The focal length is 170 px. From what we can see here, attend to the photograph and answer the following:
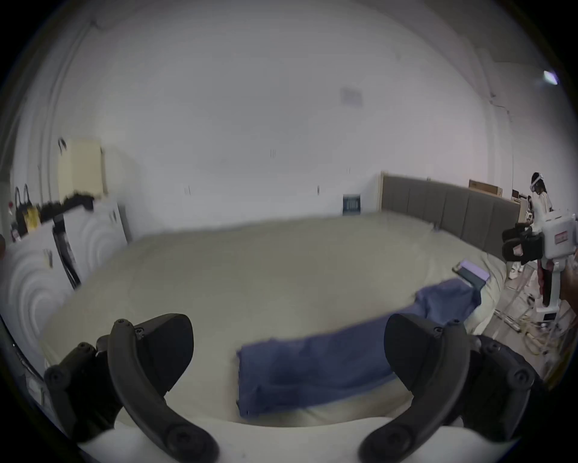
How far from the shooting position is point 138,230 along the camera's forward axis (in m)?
1.05

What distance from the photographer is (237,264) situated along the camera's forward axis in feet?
2.07

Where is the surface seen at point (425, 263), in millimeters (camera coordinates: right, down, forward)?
(551, 126, 545)

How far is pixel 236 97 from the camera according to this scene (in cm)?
93.0

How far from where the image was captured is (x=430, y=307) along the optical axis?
334 millimetres

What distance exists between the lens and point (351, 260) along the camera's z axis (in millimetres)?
622

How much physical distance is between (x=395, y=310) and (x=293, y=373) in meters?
0.30

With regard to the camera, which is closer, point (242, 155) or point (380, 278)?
point (380, 278)

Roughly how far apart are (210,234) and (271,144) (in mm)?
737

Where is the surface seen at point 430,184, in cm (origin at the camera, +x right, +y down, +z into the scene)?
(89.6, -30.7, 82.1)

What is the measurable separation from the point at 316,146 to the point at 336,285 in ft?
3.49

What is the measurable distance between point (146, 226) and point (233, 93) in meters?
1.21

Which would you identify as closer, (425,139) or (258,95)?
(258,95)

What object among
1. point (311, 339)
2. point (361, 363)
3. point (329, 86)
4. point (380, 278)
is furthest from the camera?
point (329, 86)

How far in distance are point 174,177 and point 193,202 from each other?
0.24 meters

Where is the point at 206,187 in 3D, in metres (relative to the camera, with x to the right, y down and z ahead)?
(-0.583, -0.316, 1.100)

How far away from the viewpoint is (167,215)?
108.3 centimetres

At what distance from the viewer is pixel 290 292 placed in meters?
0.47

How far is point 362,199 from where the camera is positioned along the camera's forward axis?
1406 mm

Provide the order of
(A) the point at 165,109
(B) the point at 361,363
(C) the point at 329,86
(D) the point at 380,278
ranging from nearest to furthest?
(B) the point at 361,363 < (D) the point at 380,278 < (A) the point at 165,109 < (C) the point at 329,86

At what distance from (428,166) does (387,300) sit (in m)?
1.98

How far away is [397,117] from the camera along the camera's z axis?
1.22 metres
